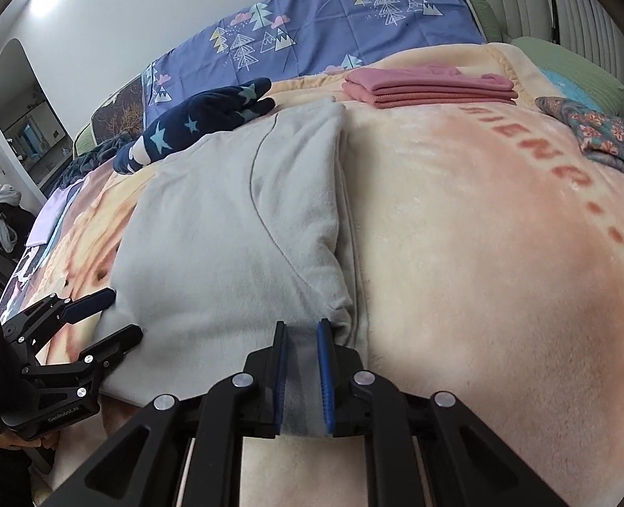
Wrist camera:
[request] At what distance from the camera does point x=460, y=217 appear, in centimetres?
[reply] Roughly 12.0 centimetres from the viewpoint.
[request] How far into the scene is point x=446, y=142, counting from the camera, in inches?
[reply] Its depth is about 6.5 inches.
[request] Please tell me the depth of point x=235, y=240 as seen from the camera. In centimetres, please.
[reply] I'd say 15.4 centimetres.
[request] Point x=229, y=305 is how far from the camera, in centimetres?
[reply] About 13.4 centimetres.
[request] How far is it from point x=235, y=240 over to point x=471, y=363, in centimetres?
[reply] Roughly 13.9 centimetres in a straight line.
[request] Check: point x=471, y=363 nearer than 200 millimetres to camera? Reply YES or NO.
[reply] YES
